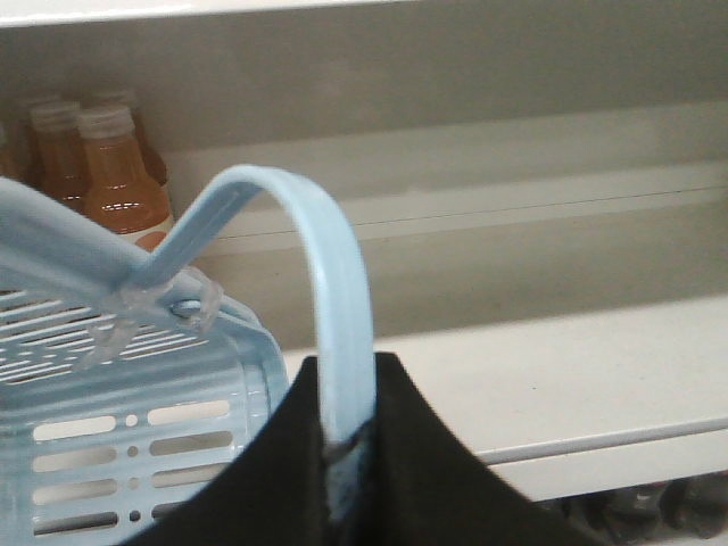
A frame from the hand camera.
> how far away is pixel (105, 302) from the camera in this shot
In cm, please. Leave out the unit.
15.3
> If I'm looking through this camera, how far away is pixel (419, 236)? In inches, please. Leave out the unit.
26.2
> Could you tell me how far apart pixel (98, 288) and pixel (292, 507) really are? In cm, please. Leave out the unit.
9.9
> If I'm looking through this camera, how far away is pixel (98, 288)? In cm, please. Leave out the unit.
14.8
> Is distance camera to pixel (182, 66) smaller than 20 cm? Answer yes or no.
no
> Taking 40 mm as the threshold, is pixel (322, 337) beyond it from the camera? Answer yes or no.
yes
